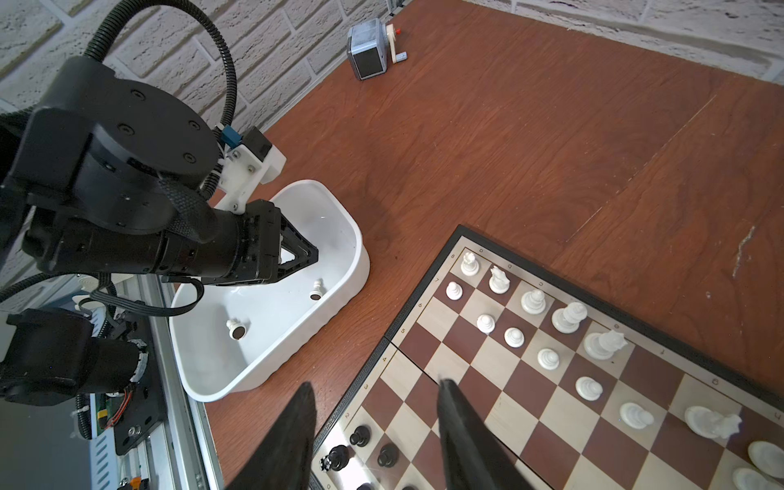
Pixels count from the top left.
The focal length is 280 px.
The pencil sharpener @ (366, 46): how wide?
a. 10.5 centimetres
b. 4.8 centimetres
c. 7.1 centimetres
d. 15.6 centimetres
c.

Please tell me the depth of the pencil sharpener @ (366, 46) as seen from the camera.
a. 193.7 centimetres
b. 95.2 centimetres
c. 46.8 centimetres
c.

